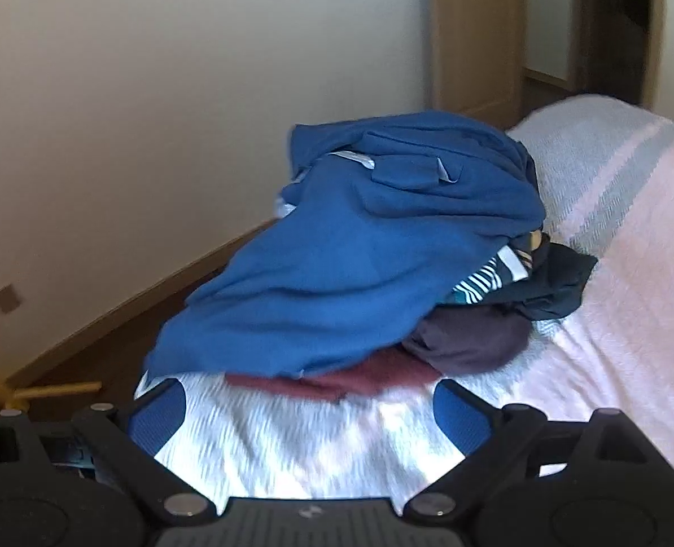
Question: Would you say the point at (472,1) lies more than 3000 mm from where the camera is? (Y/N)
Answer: N.

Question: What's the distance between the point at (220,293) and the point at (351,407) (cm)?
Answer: 22

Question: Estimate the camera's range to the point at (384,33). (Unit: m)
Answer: 1.33

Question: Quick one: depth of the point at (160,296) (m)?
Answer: 1.27

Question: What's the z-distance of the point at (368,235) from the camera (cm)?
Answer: 41

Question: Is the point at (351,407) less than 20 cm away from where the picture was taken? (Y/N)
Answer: N.

